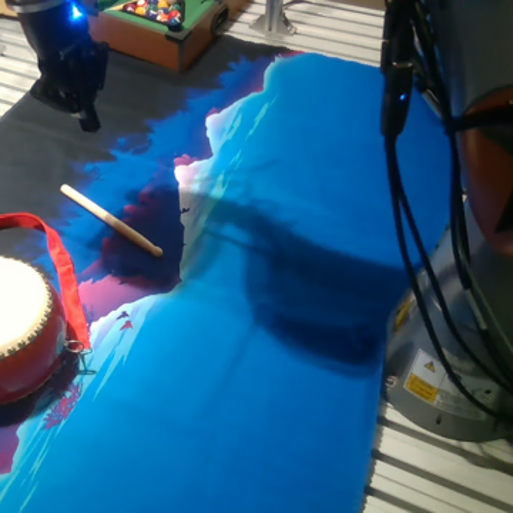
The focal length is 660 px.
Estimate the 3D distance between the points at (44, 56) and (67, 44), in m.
0.030
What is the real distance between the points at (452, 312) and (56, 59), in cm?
50.9
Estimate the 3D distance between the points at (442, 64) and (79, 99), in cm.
42.6
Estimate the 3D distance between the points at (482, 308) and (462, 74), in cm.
26.3
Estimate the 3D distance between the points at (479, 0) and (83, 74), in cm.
46.1
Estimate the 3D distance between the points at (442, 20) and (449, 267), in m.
0.280
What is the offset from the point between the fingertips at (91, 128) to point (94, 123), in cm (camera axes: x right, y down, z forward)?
0.4, -0.6, -0.5
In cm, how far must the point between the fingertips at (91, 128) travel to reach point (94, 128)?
1.3
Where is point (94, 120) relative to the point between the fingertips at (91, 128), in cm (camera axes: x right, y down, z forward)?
0.5, -0.9, -0.9
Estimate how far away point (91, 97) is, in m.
0.806
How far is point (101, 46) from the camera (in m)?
0.800
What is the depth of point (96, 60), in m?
0.807
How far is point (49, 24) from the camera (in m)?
0.705
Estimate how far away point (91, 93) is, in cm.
80.3
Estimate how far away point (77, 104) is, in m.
0.795
